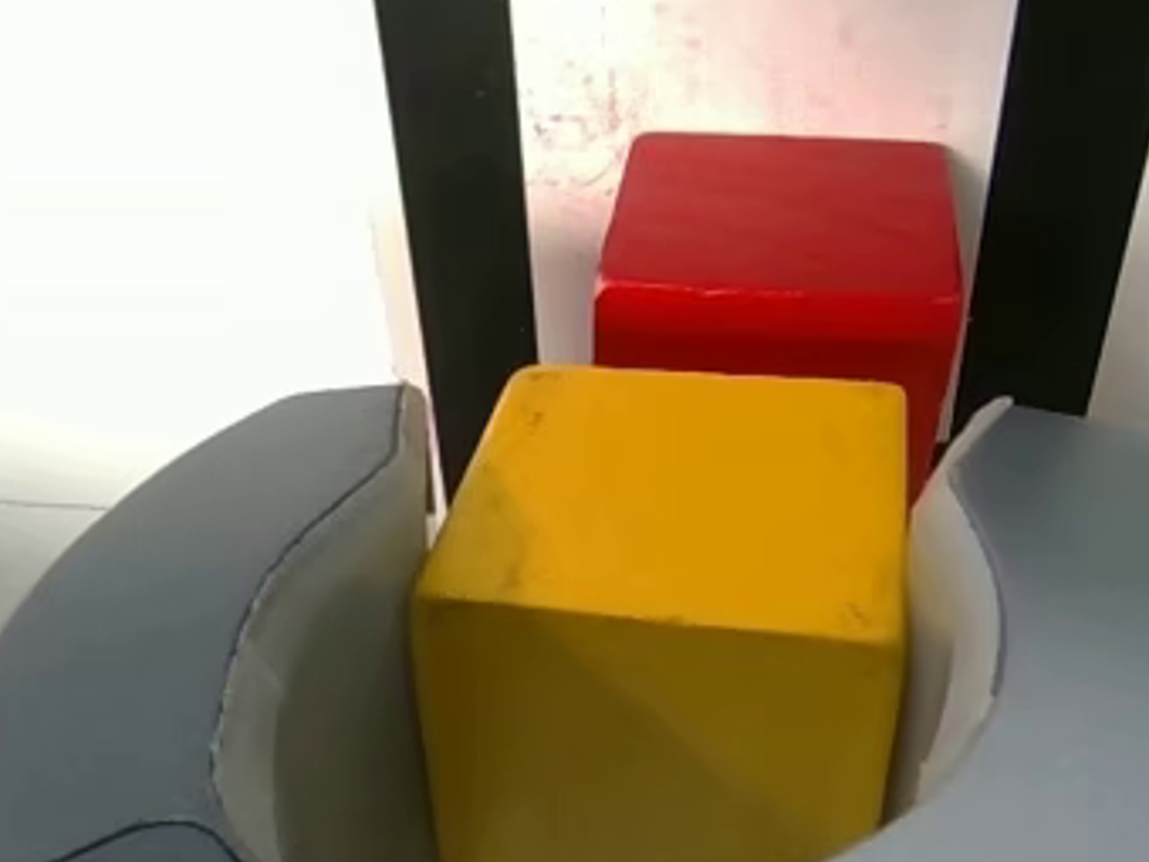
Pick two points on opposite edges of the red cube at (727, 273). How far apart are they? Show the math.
Physical span ≈ 4.0 cm
Edges: (603, 244), (958, 327)
Span in pixels = √((958 - 603)² + (327 - 244)²) = 365 px
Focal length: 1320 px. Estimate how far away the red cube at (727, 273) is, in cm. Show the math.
Distance from the camera = focal length × physical span / span in pixels = 1320 × 4.0 / 365 = 14.5 cm
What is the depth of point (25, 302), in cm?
21.9
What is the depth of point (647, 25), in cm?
16.8
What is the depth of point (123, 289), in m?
0.213
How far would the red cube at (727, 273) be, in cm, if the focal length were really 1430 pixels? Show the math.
Distance from the camera = focal length × physical span / span in pixels = 1430 × 4.0 / 365 = 15.7 cm
